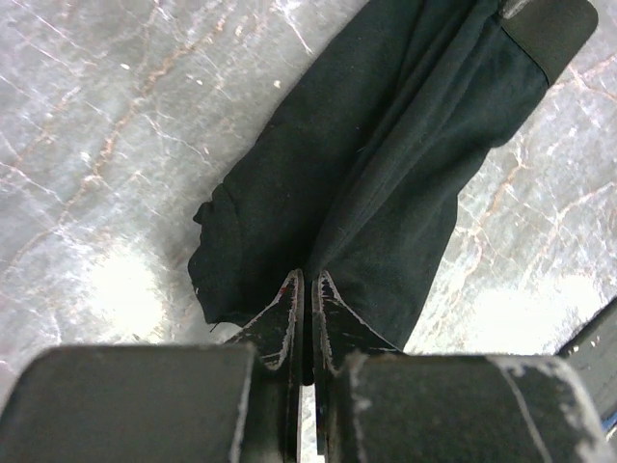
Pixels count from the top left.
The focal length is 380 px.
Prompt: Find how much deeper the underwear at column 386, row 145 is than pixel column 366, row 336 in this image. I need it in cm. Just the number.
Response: 8.2

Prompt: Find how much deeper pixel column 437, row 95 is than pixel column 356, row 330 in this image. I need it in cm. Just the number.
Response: 8.6

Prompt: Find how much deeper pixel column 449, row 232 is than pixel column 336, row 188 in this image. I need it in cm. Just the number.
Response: 2.8

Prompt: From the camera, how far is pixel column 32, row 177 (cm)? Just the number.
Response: 14.3

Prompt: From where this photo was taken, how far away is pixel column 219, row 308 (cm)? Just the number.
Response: 15.8

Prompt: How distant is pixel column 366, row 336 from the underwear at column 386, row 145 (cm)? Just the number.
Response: 10.5

